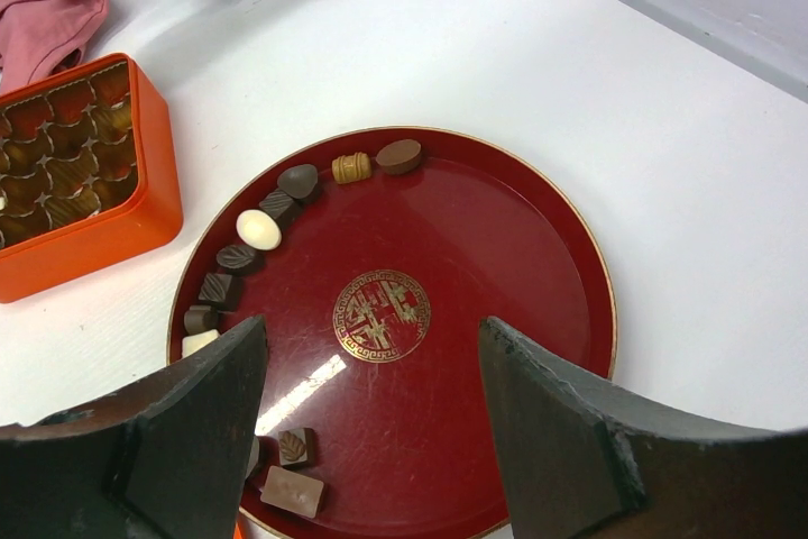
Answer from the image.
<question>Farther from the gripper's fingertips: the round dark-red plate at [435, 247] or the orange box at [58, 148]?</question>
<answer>orange box</answer>
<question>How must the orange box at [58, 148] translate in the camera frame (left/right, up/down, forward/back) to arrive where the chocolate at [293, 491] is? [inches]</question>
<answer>9.2 right / 9.5 down / 5.5 back</answer>
